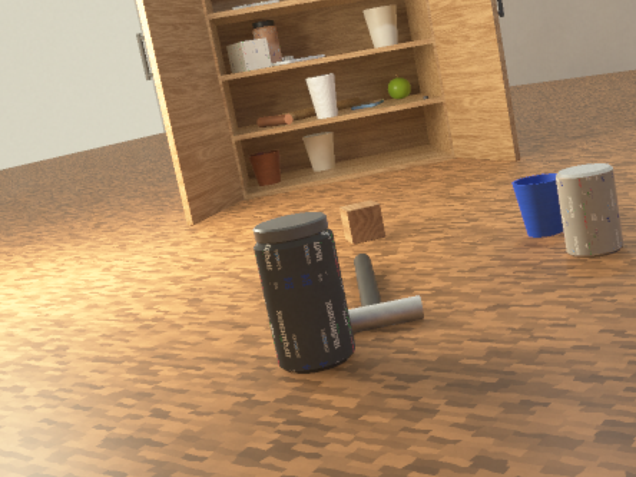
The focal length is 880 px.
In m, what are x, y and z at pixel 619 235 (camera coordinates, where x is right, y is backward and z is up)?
(0.385, -1.098, 0.003)

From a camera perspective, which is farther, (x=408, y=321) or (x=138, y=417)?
(x=408, y=321)

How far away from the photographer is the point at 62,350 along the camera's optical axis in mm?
1189

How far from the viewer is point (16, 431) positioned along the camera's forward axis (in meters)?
0.921

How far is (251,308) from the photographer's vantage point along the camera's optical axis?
1.198 m

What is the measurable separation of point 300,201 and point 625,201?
0.854 meters

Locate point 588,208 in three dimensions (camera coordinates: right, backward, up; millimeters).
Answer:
(339, -1082, 37)

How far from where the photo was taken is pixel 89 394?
987mm

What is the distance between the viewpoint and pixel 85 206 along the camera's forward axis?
9.050ft

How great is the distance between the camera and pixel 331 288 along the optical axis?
892 mm

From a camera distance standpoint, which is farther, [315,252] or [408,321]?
[408,321]

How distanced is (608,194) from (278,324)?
464 mm

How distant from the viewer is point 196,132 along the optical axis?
2.046 meters

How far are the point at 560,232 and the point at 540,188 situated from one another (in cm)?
7.9

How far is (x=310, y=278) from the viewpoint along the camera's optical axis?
2.883 ft

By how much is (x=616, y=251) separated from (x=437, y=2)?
119.0 cm

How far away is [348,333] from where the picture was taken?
2.997 feet

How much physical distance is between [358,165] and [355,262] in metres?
1.161

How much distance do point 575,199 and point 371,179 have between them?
109.2 centimetres

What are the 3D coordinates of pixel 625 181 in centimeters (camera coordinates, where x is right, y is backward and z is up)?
(54.9, -153.1, 10.2)
